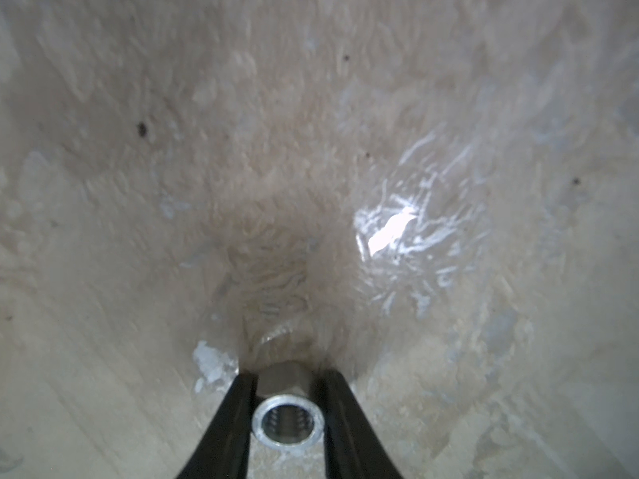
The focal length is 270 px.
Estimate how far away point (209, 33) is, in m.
0.064
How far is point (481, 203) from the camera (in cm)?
7.7
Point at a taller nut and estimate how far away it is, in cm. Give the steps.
Location: (289, 421)
Opposite edges: (257, 406), (318, 406)
Span in the image = 318 - 257 = 61 px
Real span: about 1.9 cm
Depth = focal length * real span / span in the image = 270 * 1.9 / 61 = 8.4 cm
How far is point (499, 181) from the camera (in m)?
0.075
